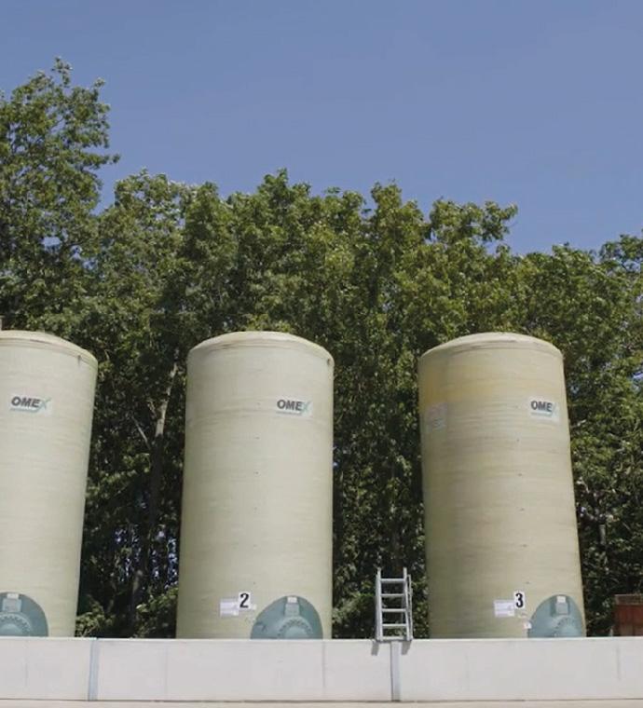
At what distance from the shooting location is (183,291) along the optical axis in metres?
28.1

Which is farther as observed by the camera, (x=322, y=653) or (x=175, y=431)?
(x=175, y=431)

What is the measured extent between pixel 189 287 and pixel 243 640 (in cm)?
1588

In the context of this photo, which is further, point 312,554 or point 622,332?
point 622,332

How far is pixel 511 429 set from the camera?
673 inches

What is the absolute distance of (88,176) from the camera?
3041 centimetres

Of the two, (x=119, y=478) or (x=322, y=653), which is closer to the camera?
(x=322, y=653)

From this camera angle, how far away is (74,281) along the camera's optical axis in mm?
29578

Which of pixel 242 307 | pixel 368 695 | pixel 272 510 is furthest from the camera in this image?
pixel 242 307

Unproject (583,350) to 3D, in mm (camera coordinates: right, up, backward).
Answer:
(7966, 99, -27781)

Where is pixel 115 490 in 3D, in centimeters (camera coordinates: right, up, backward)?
(-673, -445, -2981)

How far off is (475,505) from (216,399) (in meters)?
5.19

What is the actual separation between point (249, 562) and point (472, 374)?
18.3 feet

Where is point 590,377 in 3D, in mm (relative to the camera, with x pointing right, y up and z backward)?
(8256, -730, -28094)

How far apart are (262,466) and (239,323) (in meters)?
12.4

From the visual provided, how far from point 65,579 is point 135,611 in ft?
36.5

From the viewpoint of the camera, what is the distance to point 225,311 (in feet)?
92.3

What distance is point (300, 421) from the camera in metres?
17.1

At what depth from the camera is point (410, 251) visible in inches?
1056

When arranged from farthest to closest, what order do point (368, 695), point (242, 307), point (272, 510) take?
point (242, 307)
point (272, 510)
point (368, 695)

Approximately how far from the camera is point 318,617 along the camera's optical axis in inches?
640

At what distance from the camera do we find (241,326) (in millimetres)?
28250

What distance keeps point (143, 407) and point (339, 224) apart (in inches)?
363
